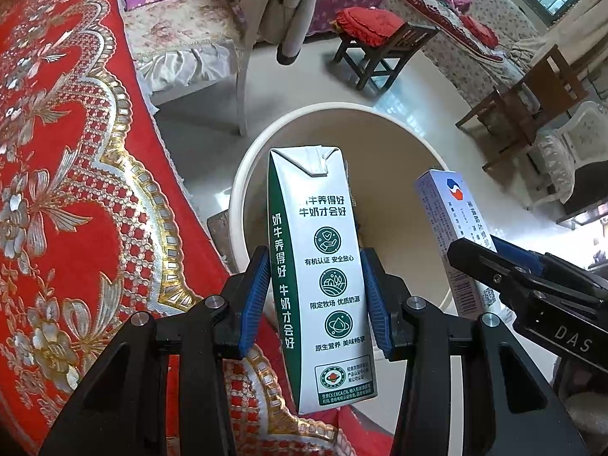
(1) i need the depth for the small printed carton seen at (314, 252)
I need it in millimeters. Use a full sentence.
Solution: The z-distance from the camera to the small printed carton seen at (314, 252) is 100 millimeters.
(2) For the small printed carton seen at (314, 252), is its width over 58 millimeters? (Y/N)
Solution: N.
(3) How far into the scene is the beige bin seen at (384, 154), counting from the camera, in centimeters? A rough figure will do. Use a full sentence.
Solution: The range from the camera to the beige bin seen at (384, 154) is 33 centimeters.
